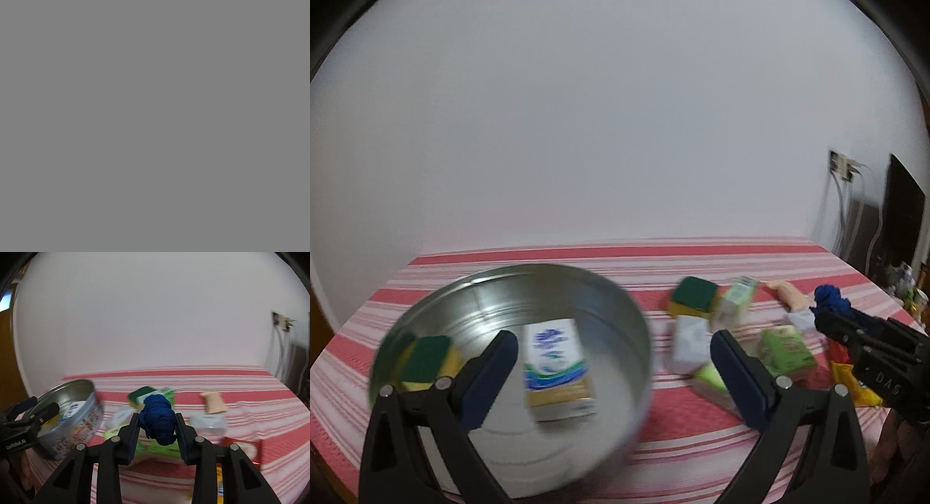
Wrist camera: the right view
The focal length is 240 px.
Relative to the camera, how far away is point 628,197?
0.521 metres

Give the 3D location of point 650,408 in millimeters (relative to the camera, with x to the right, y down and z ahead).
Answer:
(34, 126, 185)

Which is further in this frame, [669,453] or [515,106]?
[515,106]

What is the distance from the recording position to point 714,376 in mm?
184

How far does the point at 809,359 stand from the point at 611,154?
1.623 ft

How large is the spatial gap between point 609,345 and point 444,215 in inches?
21.32

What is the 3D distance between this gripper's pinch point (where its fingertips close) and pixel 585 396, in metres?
0.080

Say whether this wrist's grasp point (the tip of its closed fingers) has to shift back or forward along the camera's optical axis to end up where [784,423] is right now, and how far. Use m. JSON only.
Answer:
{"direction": "back", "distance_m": 0.087}

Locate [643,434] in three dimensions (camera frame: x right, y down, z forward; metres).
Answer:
(0.026, 0.138, 0.161)

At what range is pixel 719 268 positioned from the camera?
0.417 metres

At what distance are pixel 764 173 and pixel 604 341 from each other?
595 millimetres

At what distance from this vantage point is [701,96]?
0.414m

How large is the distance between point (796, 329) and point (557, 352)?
289 mm

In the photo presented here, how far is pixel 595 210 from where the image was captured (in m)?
0.529

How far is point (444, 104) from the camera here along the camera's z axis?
1.181ft

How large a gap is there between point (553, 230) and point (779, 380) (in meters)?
0.534

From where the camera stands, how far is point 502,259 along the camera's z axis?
19.21 inches

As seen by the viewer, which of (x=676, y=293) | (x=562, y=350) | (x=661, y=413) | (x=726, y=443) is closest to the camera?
(x=726, y=443)

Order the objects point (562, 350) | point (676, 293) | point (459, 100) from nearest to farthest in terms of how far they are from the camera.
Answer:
point (562, 350) → point (676, 293) → point (459, 100)

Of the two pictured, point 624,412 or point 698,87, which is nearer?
point 624,412

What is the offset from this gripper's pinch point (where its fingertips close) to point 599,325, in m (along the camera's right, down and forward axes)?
(-0.014, 0.030, 0.125)

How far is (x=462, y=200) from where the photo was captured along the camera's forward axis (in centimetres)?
48.4

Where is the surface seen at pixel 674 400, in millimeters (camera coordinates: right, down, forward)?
(57, 123, 190)

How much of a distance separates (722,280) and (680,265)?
8.8 cm

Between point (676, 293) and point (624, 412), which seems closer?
point (624, 412)

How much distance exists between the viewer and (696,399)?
0.618 ft

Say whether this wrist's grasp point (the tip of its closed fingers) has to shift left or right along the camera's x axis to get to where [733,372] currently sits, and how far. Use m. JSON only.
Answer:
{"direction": "right", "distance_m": 0.049}
